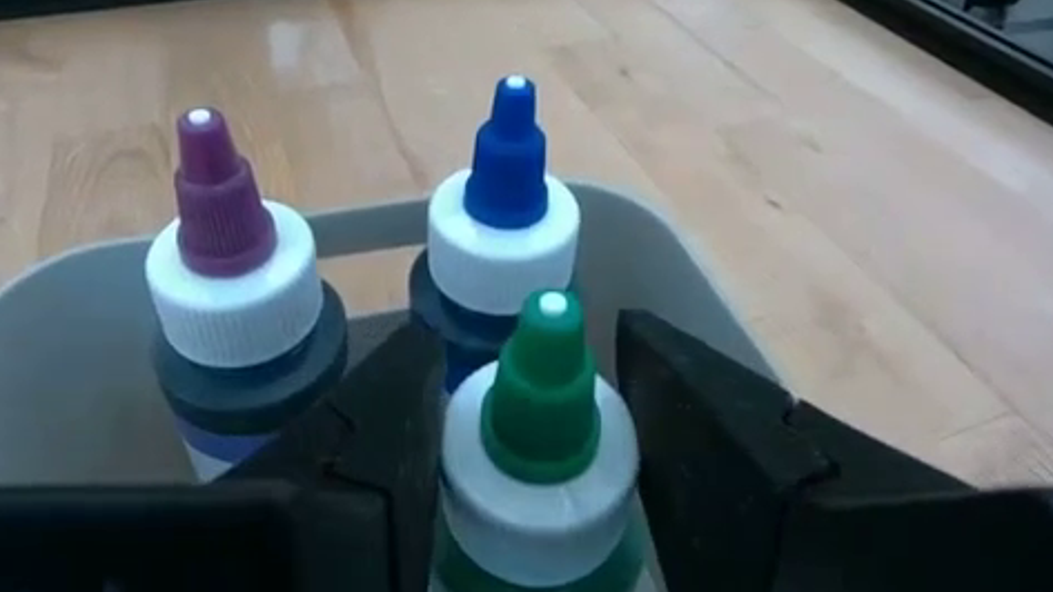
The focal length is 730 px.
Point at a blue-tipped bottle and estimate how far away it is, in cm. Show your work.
Location: (499, 254)
Endpoints: (431, 202), (569, 282)
Apparent size = √((569 - 431)² + (282 - 202)²) = 160 px
Physical size ≈ 2.8 cm
Distance from the camera = focal length · physical size / apparent size = 730 · 2.8 / 160 = 12.8 cm
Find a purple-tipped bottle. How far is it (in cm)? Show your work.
Location: (248, 352)
Endpoints: (159, 311), (316, 247)
Apparent size = √((316 - 159)² + (311 - 247)²) = 170 px
Physical size ≈ 2.6 cm
Distance from the camera = focal length · physical size / apparent size = 730 · 2.6 / 170 = 11.2 cm
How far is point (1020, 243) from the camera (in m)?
0.276
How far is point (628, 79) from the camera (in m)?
0.361
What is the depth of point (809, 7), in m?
0.432
